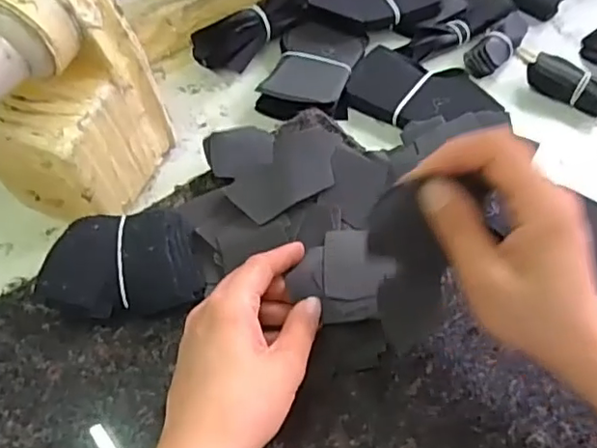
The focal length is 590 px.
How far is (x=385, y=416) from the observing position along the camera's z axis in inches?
14.75

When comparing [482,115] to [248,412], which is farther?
[482,115]

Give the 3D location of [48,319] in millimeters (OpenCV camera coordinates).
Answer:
(-178, 68, 420)

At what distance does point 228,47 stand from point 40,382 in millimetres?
330

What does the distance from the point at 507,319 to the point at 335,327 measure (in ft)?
0.402

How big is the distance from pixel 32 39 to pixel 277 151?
180 millimetres

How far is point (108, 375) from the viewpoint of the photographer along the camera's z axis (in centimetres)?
39.7

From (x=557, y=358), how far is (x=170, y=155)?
1.172 feet

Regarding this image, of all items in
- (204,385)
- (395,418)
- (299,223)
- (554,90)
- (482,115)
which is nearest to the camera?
(204,385)

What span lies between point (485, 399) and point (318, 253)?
14.2 centimetres

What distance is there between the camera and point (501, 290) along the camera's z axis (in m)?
0.296

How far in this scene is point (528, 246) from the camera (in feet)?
0.963

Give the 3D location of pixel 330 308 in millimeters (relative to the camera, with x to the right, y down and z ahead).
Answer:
(20, 54, 379)

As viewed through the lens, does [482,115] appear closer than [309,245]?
No

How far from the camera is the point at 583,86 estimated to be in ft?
1.696

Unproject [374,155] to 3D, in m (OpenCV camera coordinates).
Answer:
(0.058, -0.052, 0.450)

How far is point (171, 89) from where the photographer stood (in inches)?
22.61

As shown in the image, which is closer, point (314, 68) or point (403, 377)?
point (403, 377)

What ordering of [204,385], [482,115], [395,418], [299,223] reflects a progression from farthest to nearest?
1. [482,115]
2. [299,223]
3. [395,418]
4. [204,385]

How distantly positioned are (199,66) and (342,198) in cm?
24.6

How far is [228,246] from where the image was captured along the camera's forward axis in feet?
1.408

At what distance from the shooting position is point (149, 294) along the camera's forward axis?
40.7 centimetres

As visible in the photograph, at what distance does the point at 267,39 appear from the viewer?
0.578 m
